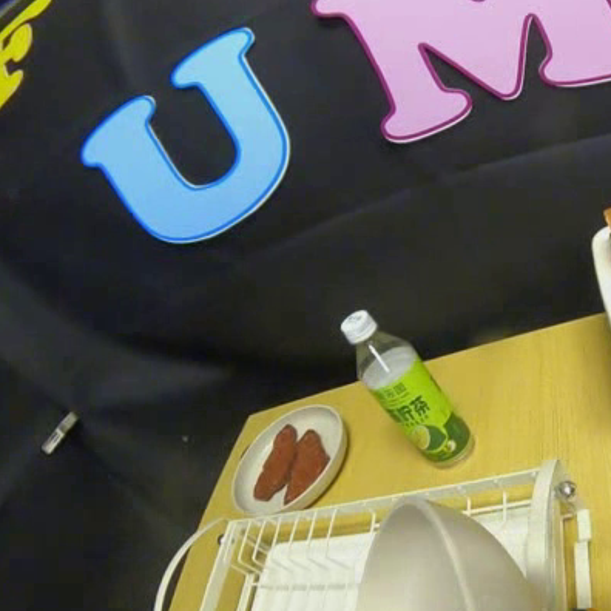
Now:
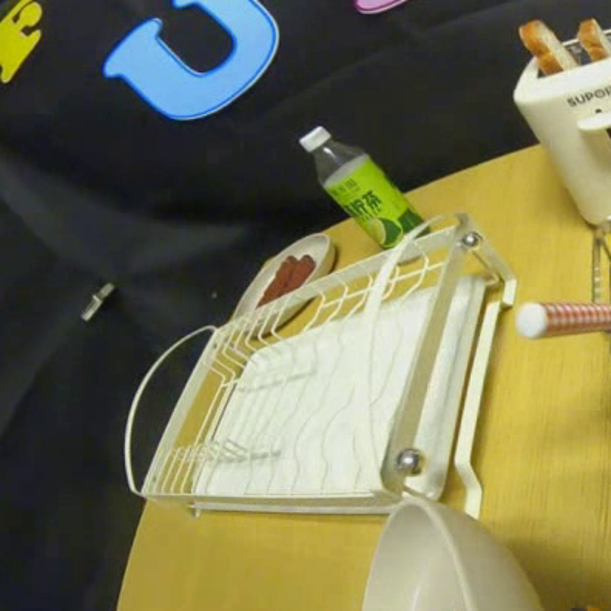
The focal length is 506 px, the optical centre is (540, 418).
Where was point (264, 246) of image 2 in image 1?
[243, 392]
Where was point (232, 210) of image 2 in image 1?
[212, 350]
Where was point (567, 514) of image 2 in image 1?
out of view
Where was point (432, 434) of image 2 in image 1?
out of view
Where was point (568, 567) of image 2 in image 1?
out of view
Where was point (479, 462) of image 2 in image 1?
out of view
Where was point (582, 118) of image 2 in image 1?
out of view
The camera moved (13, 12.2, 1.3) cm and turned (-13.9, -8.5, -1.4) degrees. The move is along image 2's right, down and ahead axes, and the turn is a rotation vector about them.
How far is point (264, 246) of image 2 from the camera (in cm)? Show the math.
In image 1: (243, 392)
Lens distortion: too large to triangulate
Estimated depth ≈ 81.5 cm
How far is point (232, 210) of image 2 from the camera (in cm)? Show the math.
In image 1: (212, 350)
Lens distortion: too large to triangulate
Estimated depth ≈ 72.8 cm
